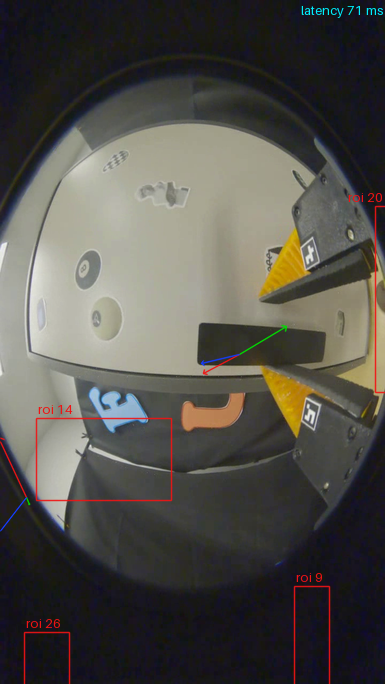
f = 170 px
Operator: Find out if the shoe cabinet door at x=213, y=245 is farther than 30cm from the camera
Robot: no
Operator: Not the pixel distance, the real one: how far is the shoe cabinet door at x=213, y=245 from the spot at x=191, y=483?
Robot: approx. 101.7cm
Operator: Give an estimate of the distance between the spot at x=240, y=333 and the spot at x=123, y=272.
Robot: approx. 14.6cm
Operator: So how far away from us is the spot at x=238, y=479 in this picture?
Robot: approx. 68.2cm
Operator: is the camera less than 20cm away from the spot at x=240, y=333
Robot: yes
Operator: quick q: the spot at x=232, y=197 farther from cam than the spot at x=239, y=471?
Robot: no
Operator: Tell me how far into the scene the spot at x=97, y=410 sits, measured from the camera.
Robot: approx. 74.4cm
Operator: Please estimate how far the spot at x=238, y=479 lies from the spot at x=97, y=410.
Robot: approx. 94.4cm
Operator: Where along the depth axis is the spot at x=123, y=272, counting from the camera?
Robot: approx. 15.9cm
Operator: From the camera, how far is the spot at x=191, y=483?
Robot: approx. 68.8cm
